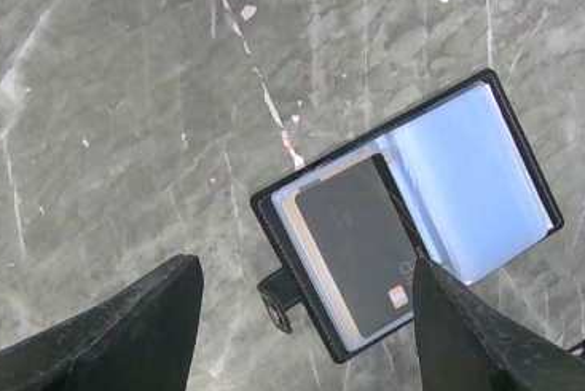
the card holder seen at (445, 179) L/R of the jaws - right
TCP to the card holder along tool axis - 14.8 cm
